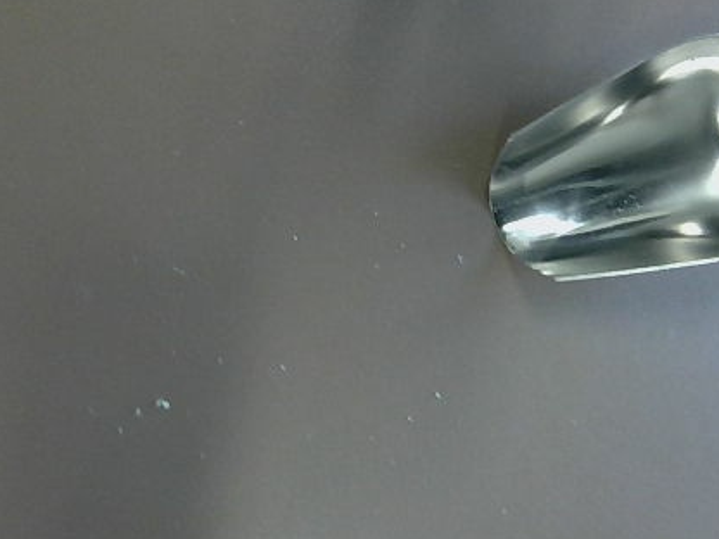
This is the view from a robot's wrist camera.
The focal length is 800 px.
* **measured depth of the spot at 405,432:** 0.359 metres
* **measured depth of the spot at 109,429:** 0.353 metres
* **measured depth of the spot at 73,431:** 0.352 metres
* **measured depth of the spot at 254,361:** 0.356 metres
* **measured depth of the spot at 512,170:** 0.349 metres
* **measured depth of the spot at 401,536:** 0.358 metres
